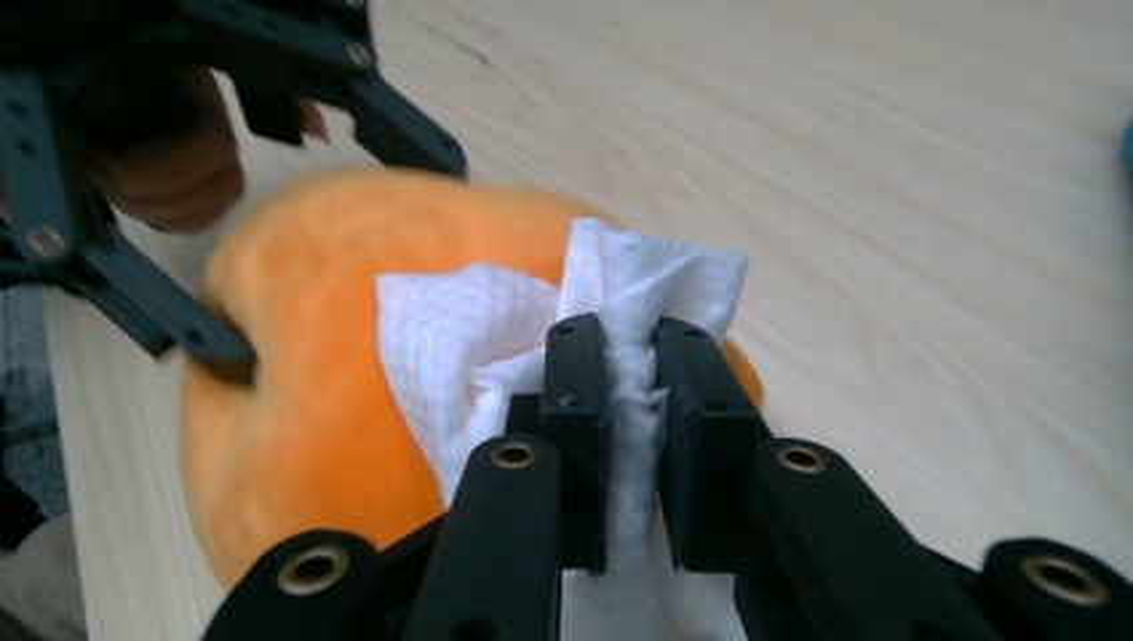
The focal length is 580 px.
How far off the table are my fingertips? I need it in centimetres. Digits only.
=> 7.6
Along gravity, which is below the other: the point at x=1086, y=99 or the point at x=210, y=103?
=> point at x=1086, y=99
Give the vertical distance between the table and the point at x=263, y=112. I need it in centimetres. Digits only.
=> 8.4
